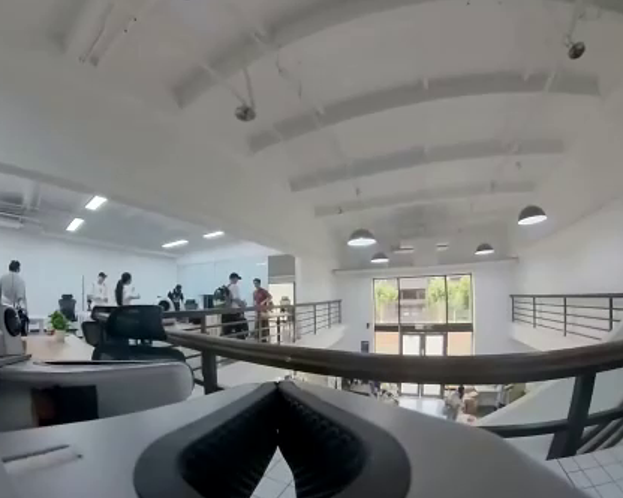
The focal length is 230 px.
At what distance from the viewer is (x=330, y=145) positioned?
11.864 ft

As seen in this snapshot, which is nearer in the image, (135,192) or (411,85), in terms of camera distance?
(135,192)

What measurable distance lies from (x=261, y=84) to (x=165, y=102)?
1148mm

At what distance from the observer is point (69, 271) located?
338.5 centimetres

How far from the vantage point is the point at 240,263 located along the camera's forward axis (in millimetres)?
4820

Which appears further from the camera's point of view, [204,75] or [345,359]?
[204,75]

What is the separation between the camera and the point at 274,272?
4.907 m

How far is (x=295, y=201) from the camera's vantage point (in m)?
5.049

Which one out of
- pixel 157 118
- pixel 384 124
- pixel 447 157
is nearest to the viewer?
pixel 157 118

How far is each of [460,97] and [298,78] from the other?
210.6 centimetres

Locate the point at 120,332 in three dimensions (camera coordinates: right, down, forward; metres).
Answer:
(-0.897, 0.390, 0.800)

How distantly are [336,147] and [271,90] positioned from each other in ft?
4.822

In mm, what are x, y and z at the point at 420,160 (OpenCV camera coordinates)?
(1910, -1547, 3746)

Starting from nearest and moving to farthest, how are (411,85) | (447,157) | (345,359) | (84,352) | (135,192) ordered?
(345,359) < (84,352) < (135,192) < (411,85) < (447,157)

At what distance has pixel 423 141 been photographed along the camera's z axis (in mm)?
3481

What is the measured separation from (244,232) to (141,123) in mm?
2061

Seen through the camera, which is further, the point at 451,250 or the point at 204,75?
the point at 451,250

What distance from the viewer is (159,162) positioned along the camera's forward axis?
211.6cm

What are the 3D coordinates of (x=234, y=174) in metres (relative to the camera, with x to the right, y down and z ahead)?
(-1.163, -1.174, 3.285)

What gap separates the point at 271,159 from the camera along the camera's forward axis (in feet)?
12.574

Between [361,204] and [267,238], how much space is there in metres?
2.451

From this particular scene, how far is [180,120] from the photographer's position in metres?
2.323

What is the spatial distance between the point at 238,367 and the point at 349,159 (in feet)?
13.155
